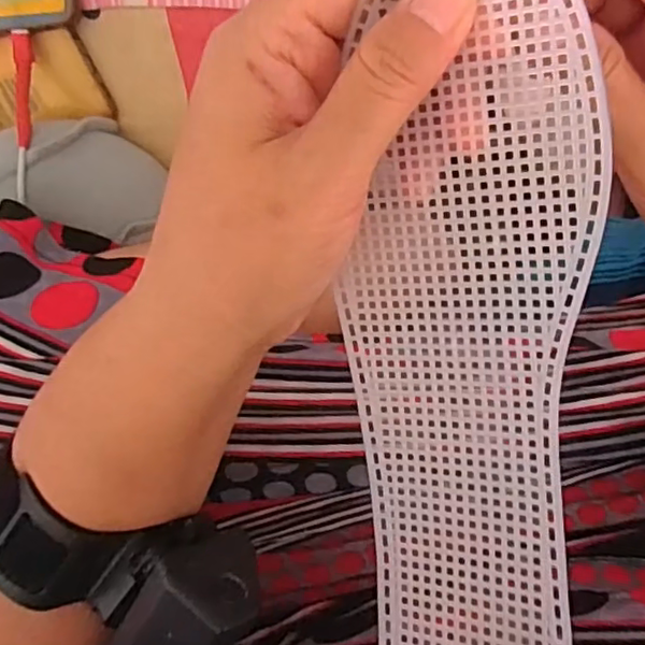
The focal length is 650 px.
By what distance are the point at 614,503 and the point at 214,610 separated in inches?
7.62

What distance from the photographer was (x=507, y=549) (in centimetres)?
19.6

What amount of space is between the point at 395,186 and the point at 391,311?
0.124ft

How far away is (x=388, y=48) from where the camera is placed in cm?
15.2

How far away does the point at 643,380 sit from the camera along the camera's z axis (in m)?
0.298

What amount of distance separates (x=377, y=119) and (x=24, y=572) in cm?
17.9

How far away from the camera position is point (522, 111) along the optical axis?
16.1cm

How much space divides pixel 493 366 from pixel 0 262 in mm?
261

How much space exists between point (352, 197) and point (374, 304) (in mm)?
43

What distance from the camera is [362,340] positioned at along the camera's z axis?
20.3 centimetres

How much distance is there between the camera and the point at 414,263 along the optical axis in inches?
7.40

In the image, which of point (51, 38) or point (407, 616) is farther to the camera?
point (51, 38)

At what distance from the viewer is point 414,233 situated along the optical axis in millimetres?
184

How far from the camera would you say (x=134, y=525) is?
22.1 cm

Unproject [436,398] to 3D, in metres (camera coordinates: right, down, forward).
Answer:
(0.035, 0.022, 0.198)

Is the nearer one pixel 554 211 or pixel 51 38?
pixel 554 211

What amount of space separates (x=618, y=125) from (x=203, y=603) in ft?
0.647

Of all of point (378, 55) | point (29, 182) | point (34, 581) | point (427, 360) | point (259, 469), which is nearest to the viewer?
point (378, 55)

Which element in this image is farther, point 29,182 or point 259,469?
point 29,182

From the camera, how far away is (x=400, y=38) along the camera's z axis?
0.500 ft

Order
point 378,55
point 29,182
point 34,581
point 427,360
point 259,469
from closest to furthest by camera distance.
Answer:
point 378,55, point 427,360, point 34,581, point 259,469, point 29,182

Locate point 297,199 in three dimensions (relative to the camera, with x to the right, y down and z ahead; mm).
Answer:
(-6, -31, 160)

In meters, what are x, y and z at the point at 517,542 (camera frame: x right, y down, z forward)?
(0.057, 0.063, 0.194)
